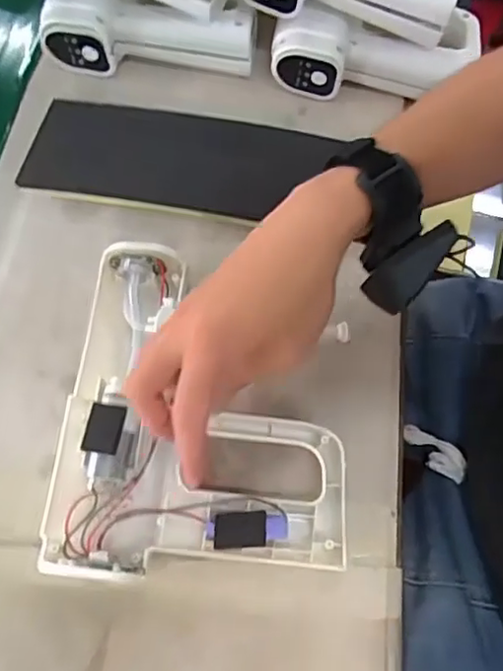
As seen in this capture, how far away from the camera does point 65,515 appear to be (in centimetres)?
41.3

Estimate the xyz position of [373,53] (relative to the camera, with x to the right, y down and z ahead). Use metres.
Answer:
(0.107, -0.249, 0.499)

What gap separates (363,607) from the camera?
40.0 centimetres

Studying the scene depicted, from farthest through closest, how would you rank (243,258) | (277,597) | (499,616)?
(499,616) > (277,597) > (243,258)

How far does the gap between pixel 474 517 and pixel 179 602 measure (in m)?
0.259

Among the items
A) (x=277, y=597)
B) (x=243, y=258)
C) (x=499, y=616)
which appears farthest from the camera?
(x=499, y=616)

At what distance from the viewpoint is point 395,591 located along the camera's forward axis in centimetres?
40.0

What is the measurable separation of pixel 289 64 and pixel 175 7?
4.14 inches

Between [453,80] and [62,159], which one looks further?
[62,159]

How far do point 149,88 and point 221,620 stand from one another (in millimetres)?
423

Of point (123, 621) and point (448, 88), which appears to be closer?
point (448, 88)

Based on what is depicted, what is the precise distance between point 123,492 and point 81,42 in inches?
14.47

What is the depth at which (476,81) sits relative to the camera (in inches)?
14.43

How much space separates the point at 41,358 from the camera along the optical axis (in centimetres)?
46.4

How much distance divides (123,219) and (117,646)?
0.293 metres

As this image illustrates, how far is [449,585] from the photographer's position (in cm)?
53.1

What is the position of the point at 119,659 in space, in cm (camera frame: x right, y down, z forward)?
(-7.5, 18.9, 40.4)

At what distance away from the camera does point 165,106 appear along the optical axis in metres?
0.519

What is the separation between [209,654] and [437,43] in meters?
0.485

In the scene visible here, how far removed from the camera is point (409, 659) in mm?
523

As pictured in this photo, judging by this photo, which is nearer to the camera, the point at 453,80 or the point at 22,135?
the point at 453,80

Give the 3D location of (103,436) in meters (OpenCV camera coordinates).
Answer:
(-0.089, 0.059, 0.402)

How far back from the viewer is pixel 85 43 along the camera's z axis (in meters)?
0.516
